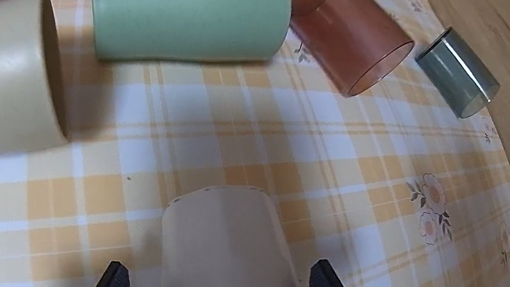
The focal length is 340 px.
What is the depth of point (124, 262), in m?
0.151
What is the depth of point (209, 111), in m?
0.198
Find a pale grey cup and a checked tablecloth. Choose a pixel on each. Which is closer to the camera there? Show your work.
Pale grey cup: at (231, 279), depth ≈ 11.2 cm
Checked tablecloth: at (2, 230), depth ≈ 13.5 cm
Comparison: 11.2 < 13.5
Answer: pale grey cup
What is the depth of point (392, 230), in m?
0.217
